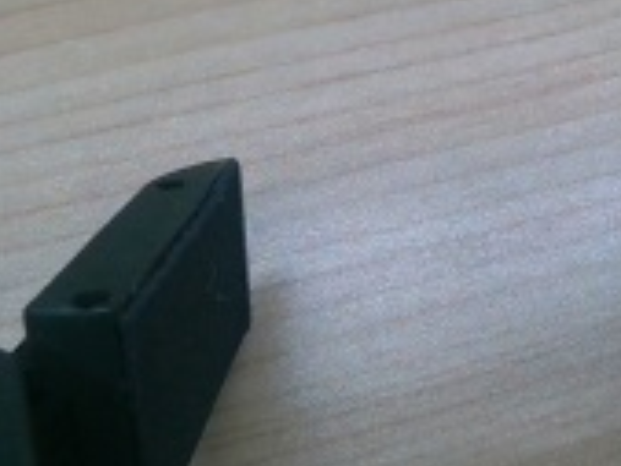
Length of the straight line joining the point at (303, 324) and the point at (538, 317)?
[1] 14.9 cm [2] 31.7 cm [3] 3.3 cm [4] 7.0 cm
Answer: 3
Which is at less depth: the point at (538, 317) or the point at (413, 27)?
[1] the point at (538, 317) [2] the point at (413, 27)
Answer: 1
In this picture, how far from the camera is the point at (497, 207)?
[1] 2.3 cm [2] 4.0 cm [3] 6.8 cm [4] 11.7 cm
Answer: 4
